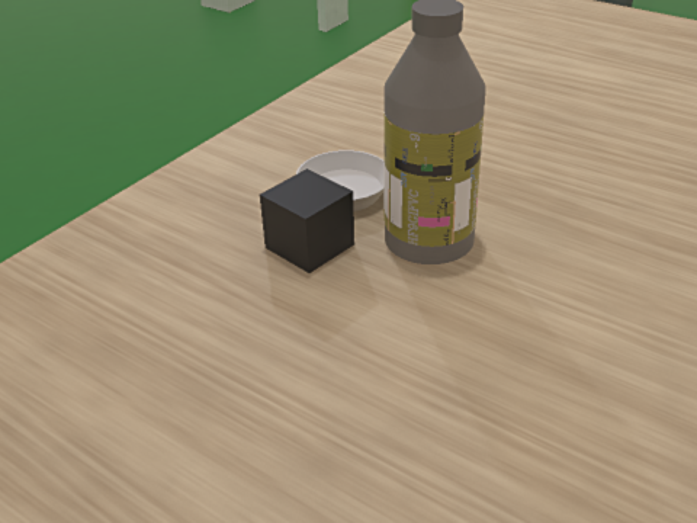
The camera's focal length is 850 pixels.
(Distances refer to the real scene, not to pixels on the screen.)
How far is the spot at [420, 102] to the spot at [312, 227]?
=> approximately 10.8 centimeters
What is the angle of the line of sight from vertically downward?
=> approximately 53 deg
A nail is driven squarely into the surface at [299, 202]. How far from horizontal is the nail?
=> approximately 90 deg
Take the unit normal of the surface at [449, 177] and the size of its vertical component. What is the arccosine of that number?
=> approximately 90 deg
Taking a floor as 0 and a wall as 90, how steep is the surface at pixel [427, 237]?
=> approximately 90 deg
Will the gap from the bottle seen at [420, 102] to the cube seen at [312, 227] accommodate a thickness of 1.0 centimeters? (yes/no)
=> yes
